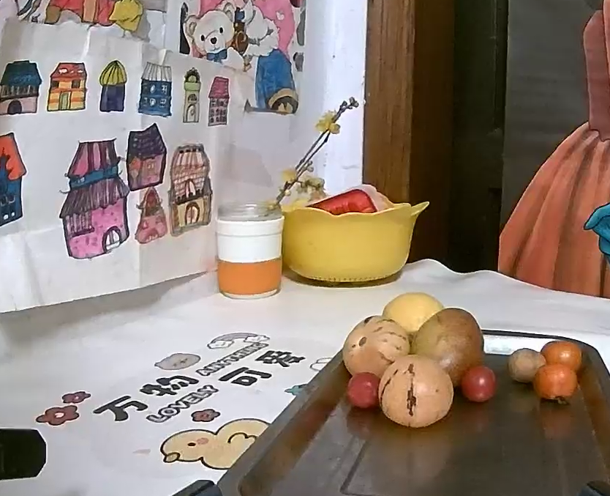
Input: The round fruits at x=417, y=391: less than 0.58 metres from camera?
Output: yes
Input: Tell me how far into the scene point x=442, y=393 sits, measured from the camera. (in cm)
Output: 30.1 centimetres.
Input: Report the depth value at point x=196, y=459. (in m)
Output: Estimated at 0.276 metres.
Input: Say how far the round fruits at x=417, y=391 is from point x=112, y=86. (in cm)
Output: About 40.2 centimetres.
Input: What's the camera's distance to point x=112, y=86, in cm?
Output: 49.7 centimetres or so.
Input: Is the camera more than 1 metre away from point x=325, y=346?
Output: no
